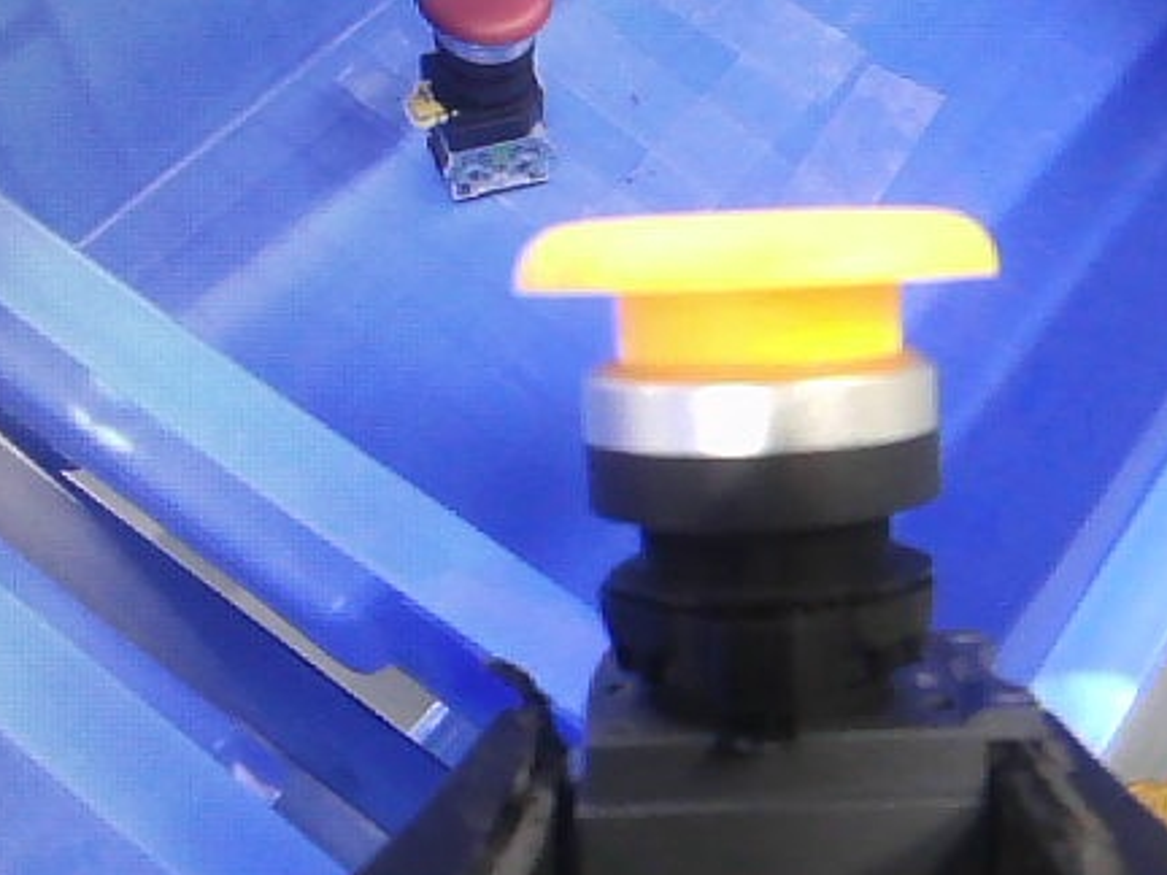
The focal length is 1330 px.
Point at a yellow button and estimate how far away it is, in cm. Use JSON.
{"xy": [768, 290], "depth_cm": 10.7}
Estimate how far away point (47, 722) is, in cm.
21.3
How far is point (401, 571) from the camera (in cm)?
20.5
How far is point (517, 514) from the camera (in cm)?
38.0
